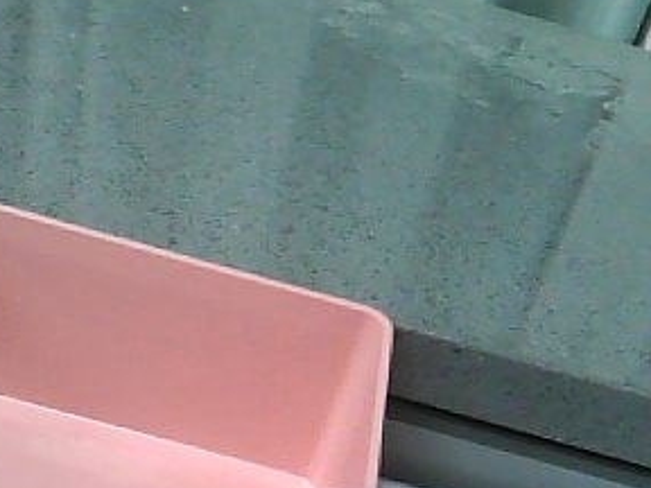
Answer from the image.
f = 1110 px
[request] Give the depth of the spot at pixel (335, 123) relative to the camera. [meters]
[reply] 0.722 m
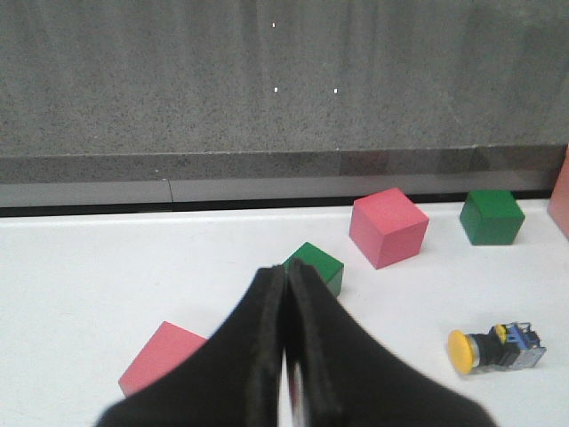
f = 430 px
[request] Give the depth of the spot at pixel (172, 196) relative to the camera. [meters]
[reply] 0.563 m
